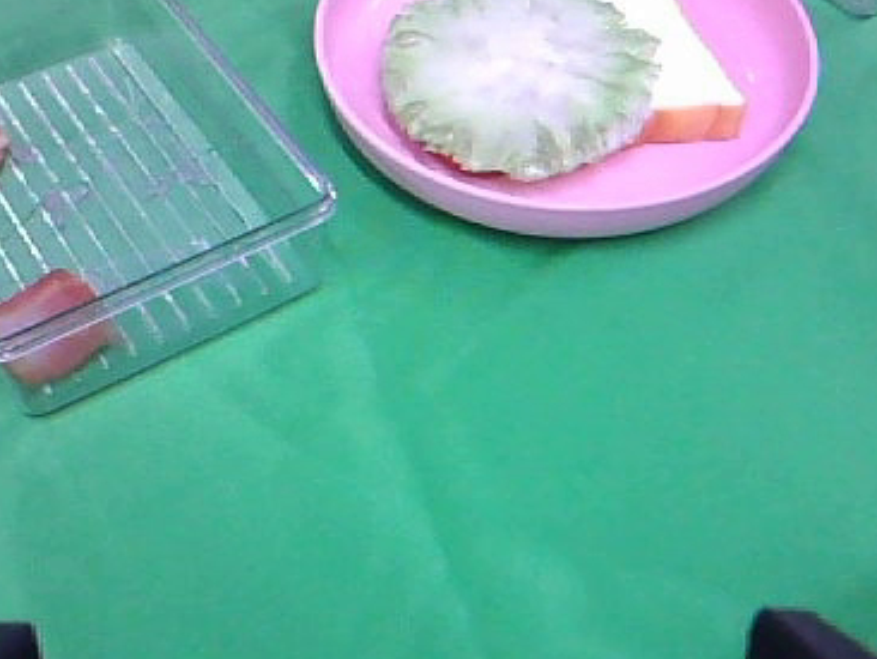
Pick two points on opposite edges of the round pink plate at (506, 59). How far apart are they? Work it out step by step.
Real span ≈ 20.7 cm
Edge pixels: (317, 59), (818, 59)
Span in pixels = 818 − 317 = 501 px
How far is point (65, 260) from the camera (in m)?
0.46
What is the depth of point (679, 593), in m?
0.38
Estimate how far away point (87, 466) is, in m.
0.41
